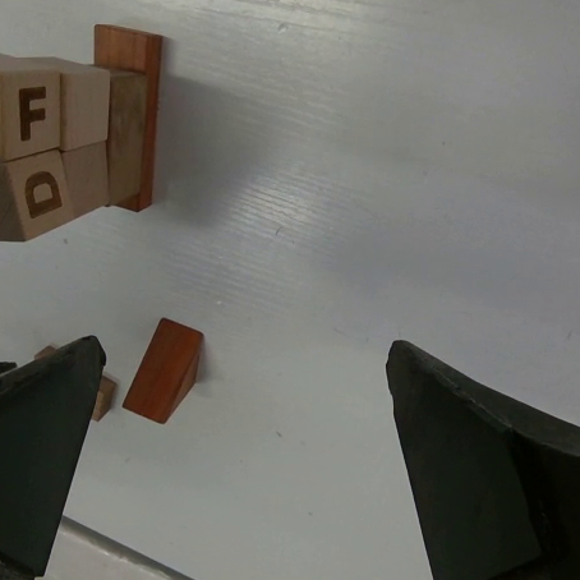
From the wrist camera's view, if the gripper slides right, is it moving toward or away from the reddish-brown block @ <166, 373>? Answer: Away from
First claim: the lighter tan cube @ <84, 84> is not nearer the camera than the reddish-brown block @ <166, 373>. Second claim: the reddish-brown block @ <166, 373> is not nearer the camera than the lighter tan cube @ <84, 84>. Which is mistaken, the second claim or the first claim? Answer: The first claim
